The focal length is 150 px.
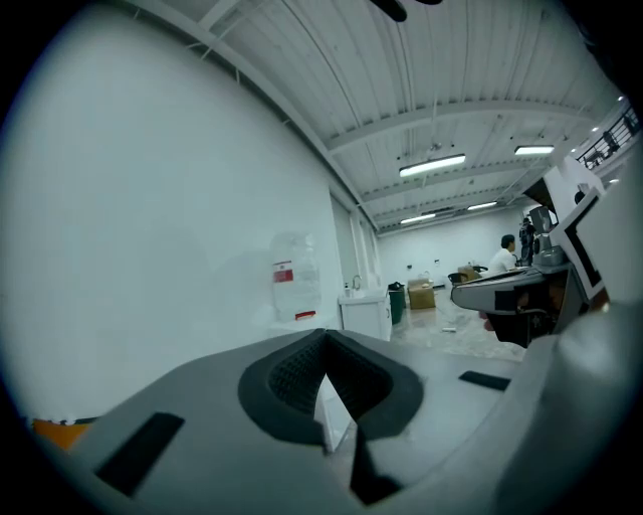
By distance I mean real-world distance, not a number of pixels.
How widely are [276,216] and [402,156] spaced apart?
8.185ft

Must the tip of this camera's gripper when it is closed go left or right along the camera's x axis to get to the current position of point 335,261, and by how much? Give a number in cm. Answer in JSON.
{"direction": "right", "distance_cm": 12.3}

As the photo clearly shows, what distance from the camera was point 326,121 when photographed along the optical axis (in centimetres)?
145.4

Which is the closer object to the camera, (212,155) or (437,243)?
(212,155)

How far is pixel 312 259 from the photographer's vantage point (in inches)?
31.43

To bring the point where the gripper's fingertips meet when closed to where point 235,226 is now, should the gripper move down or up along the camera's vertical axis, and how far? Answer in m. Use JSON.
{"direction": "up", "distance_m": 0.199}

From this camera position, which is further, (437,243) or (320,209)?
(437,243)

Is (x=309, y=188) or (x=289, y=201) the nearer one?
(x=289, y=201)

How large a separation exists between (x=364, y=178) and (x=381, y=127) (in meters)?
1.328

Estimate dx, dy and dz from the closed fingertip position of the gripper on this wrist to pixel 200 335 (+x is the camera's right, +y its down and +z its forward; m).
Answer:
(-0.491, 0.261, 0.347)

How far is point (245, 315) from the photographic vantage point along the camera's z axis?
66.0 centimetres

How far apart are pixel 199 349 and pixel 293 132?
6.715 feet

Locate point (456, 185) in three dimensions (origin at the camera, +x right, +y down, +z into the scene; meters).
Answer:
(3.591, -1.887, 3.101)

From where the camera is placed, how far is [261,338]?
2.295 feet

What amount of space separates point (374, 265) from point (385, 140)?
3.279m

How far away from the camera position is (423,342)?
164.2 cm

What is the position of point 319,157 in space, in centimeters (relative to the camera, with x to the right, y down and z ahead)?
(-5.4, -144.2, 200.5)

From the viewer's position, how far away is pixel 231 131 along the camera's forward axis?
0.709 m

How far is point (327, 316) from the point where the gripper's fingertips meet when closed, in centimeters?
71.4

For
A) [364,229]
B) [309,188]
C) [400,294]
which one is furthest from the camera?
[364,229]

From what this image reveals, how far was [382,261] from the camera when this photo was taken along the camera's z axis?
5426 millimetres

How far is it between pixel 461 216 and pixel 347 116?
5491 mm

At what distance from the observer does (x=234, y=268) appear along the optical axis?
664 mm

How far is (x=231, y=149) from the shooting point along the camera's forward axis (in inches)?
28.08

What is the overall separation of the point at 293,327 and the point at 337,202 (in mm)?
2585

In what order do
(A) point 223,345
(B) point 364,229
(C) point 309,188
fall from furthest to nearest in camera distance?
(B) point 364,229 → (C) point 309,188 → (A) point 223,345

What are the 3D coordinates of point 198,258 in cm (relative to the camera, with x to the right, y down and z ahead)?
(-51.4, 1.1, 52.0)
